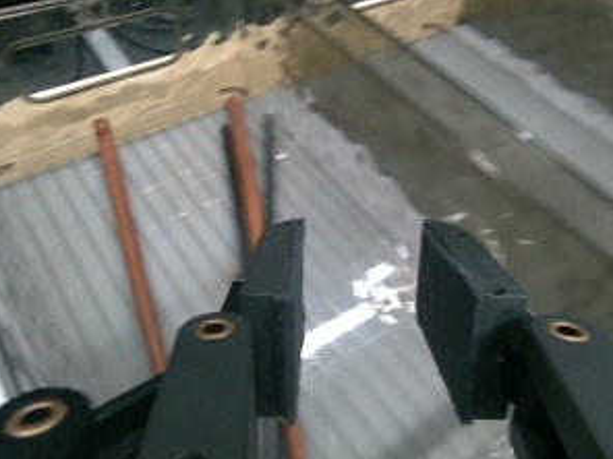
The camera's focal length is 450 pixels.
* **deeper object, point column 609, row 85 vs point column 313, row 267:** Point column 609, row 85.
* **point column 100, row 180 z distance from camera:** 236 millimetres.
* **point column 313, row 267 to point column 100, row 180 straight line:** 121 millimetres.
